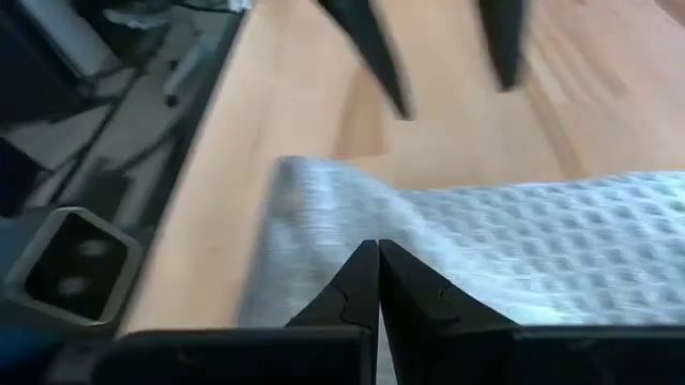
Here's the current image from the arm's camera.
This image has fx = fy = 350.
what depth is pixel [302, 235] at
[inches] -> 5.7 inches.
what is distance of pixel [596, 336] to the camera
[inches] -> 1.4 inches.
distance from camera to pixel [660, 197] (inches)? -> 5.4 inches.
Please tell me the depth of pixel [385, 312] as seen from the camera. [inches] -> 3.6 inches.
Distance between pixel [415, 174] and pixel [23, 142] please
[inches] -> 90.7 inches.
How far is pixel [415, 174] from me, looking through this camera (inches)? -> 7.4 inches.
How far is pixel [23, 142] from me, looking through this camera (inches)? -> 69.0 inches.
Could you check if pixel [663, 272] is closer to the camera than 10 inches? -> Yes.
